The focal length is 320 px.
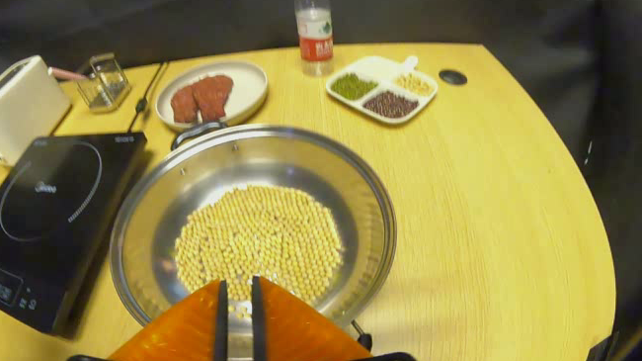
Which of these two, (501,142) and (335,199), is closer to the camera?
(335,199)

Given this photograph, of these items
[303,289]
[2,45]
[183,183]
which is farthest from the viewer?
[2,45]

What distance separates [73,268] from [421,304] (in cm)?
35.9

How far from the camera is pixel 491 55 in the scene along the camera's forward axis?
0.602 m

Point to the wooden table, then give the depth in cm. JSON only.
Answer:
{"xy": [488, 204], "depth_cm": 36.2}

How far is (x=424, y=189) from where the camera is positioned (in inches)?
15.15

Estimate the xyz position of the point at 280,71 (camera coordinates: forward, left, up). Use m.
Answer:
(0.593, 0.072, 0.244)

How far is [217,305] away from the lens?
11.6cm

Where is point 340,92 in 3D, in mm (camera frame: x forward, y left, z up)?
(510, -37, 163)

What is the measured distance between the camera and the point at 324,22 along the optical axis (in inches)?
18.82

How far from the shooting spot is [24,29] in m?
0.416

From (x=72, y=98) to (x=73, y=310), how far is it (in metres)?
0.585

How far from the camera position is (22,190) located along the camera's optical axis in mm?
297

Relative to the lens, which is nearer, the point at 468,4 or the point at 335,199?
the point at 335,199

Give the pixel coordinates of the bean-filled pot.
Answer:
(253, 216)

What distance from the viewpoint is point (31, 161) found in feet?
1.097

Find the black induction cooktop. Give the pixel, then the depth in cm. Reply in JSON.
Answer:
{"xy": [48, 214], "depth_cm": 28.1}

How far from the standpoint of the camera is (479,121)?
1.515ft

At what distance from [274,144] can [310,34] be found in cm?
27.1

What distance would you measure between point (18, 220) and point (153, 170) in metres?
0.215
